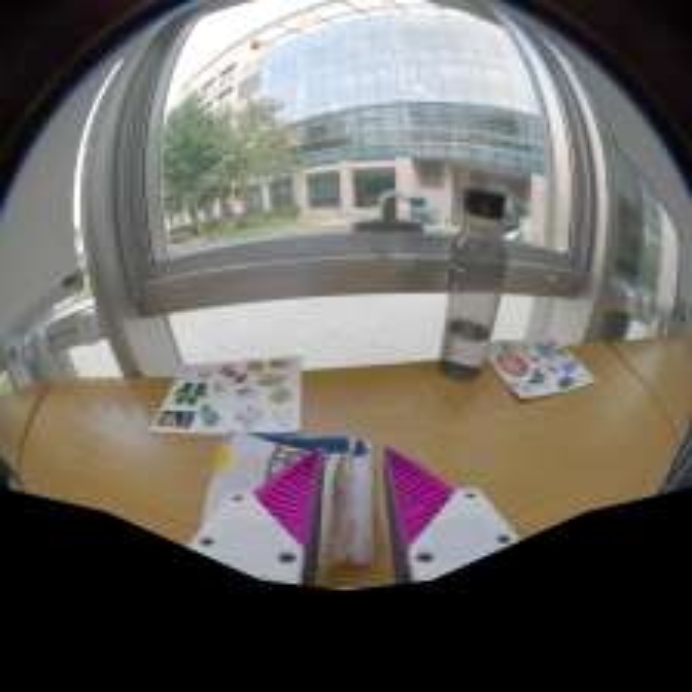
How far apart are the spot at pixel <514, 230> and the colourful printed sheet at <233, 393> in real space, point to point? (in centimetres) Digits only. Answer: 70.5
What's the 3D distance the spot at pixel <471, 211> to the spot at pixel <545, 400>? (in centimetres) Digits only. Answer: 34.6
Distance from camera to the colourful printed sheet at <233, 393>: does it exceed 30 cm? Yes or no? Answer: Yes.
